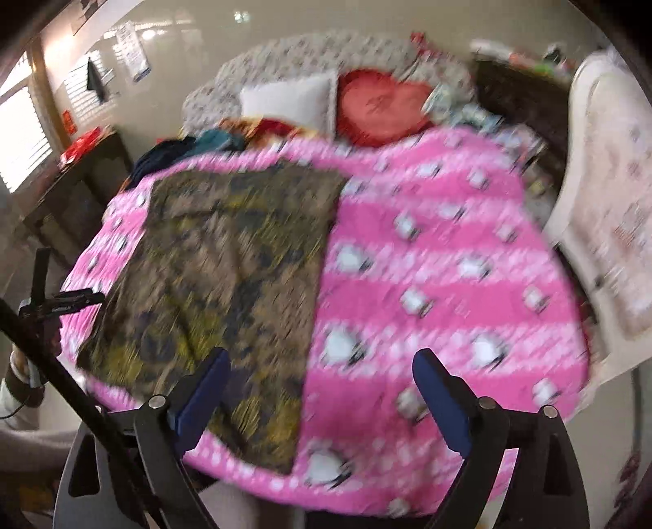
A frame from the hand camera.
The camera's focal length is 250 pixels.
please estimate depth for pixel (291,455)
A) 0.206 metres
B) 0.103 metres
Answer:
A
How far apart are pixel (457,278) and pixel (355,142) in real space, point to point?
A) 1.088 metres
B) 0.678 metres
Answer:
B
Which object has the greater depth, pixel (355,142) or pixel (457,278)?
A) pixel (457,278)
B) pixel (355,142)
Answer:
B
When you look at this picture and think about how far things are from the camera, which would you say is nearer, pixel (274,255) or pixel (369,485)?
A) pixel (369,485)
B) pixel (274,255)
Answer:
A
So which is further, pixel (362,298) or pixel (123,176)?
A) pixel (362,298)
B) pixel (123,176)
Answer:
B
